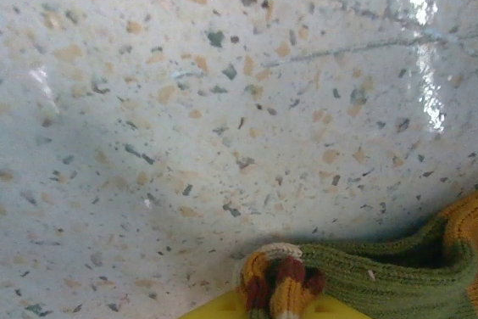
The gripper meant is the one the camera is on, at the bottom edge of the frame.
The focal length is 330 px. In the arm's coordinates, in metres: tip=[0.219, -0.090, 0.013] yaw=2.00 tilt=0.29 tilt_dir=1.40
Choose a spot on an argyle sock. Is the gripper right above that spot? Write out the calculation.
Argyle sock: at (456, 286)
Where the gripper would land: (269, 290)
Offset right in the image ~ 0.047 m
Offset up in the image ~ 0.009 m
Image right, in the arm's axes = (cos(yaw), sin(yaw)) = (cos(2.00), sin(2.00)) = (-0.416, 0.909)
Image up, in the arm's axes = (-sin(yaw), cos(yaw)) = (-0.909, -0.416)
Move = offset right * image right + offset up * image up = 0.047 * (-0.416, 0.909) + 0.009 * (-0.909, -0.416) = (-0.028, 0.039) m
Target = tip + move = (0.219, -0.090) + (-0.028, 0.039) = (0.191, -0.051) m
Distance to move = sqrt((-0.028)**2 + 0.039**2) = 0.048 m
Lined up (within 0.02 m)? 0.048 >= 0.02, so no
